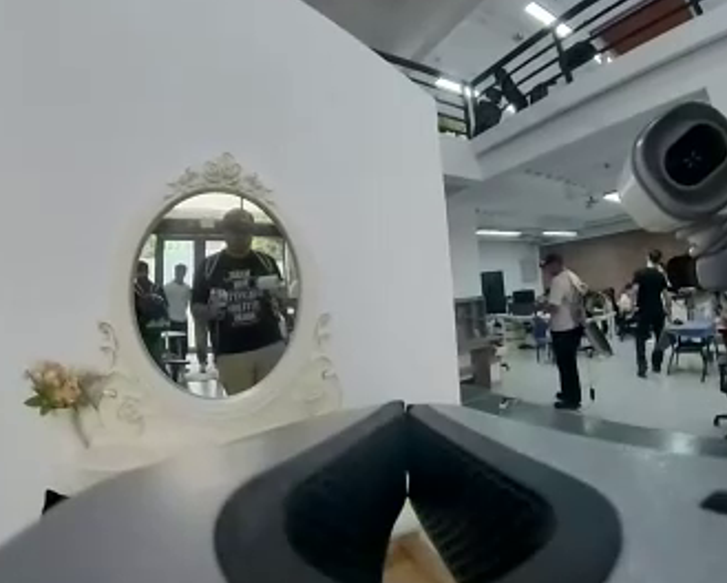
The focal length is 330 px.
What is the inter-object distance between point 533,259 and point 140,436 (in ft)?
19.95

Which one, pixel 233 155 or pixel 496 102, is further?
pixel 496 102

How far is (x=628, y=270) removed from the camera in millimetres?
4531

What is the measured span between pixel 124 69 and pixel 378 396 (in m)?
1.25

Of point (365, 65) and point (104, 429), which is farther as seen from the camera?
point (365, 65)

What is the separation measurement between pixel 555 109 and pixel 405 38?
3.19 meters

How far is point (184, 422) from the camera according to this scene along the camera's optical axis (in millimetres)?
819

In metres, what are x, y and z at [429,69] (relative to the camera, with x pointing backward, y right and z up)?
(-3.029, 0.679, 2.366)

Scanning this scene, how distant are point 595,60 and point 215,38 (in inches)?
127.02

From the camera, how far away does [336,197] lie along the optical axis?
101.9cm

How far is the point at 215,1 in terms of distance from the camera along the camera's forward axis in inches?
32.95

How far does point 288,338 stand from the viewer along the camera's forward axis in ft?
3.17

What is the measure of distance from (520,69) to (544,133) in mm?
1013

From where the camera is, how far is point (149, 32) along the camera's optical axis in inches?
29.51

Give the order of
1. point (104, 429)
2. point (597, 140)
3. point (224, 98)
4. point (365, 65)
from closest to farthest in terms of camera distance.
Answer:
point (104, 429)
point (224, 98)
point (365, 65)
point (597, 140)

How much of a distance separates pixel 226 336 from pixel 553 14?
19.496 ft

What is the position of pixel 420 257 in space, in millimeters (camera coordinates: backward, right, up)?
(-1159, 202, 120)

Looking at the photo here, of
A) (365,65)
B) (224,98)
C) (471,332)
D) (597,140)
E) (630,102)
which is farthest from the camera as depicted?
(471,332)

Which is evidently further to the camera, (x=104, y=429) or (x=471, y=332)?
(x=471, y=332)

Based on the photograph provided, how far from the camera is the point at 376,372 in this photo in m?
1.06

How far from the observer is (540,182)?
3645 mm

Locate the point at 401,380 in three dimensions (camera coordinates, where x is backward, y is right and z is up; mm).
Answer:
(-1102, 122, -300)

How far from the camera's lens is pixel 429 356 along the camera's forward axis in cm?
116.0
